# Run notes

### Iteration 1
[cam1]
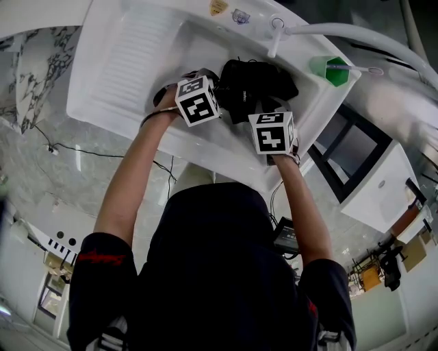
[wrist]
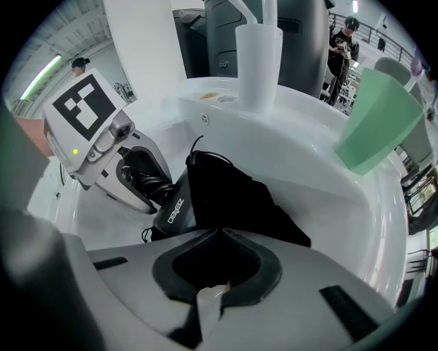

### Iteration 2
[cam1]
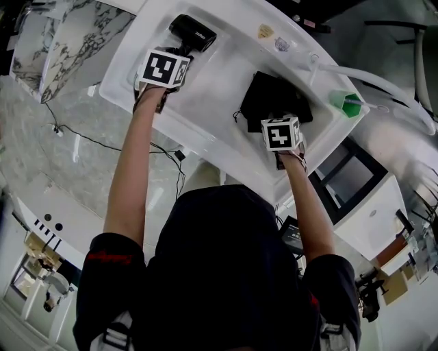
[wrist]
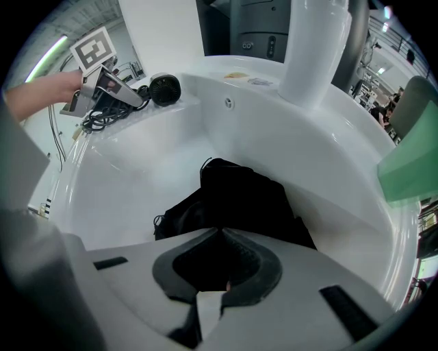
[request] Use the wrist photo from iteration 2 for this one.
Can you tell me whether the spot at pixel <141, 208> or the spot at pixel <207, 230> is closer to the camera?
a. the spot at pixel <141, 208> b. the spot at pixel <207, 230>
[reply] b. the spot at pixel <207, 230>
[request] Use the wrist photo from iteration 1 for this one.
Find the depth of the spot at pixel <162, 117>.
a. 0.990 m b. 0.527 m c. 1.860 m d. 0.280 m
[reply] d. 0.280 m
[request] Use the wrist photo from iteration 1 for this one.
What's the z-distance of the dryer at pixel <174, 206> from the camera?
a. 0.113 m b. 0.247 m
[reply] a. 0.113 m
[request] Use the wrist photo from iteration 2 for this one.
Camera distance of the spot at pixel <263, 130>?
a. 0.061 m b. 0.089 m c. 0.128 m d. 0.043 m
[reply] c. 0.128 m
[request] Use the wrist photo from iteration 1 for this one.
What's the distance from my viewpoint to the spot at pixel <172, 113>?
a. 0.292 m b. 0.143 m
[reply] a. 0.292 m
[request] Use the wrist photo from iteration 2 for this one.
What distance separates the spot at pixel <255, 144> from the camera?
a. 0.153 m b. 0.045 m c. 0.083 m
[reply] a. 0.153 m
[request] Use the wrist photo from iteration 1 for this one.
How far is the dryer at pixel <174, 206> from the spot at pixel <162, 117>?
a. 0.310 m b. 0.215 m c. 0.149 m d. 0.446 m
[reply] a. 0.310 m
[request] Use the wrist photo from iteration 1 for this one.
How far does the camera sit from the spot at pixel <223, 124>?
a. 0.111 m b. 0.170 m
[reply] b. 0.170 m
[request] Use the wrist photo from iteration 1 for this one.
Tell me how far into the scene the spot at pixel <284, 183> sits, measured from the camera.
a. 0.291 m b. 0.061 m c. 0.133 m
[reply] c. 0.133 m
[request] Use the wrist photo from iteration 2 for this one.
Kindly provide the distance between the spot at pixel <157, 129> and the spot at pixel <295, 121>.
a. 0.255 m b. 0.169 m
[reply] a. 0.255 m
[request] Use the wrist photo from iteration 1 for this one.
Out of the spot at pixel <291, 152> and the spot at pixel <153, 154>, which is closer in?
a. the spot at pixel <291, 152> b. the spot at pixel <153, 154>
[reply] a. the spot at pixel <291, 152>
